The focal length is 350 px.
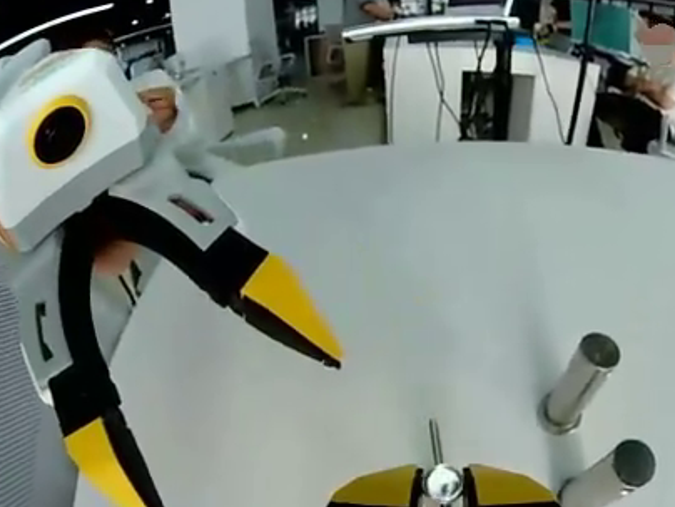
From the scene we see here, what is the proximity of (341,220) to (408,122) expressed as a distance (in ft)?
5.458

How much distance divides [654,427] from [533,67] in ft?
6.368

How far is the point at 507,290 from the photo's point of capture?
0.227m

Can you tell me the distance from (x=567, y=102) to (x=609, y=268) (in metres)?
1.838

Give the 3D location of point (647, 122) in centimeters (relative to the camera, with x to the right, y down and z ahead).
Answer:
(172.1, -89.0, 139.0)

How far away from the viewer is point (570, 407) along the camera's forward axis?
0.421ft

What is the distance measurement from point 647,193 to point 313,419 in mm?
441

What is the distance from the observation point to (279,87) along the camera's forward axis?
3.898m

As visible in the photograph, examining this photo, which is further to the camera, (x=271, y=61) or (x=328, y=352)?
(x=271, y=61)

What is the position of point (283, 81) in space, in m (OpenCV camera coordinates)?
(-0.760, -2.093, 3.942)

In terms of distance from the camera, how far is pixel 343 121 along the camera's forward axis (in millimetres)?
2899

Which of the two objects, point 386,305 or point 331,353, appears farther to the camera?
point 386,305

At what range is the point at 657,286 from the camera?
198 millimetres

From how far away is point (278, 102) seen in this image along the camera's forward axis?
386.9 centimetres

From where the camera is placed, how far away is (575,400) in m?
0.124

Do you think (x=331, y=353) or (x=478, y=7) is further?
(x=478, y=7)

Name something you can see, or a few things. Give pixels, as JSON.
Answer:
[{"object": "thin cotter pin", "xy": [436, 444]}]

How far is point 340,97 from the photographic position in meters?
3.622
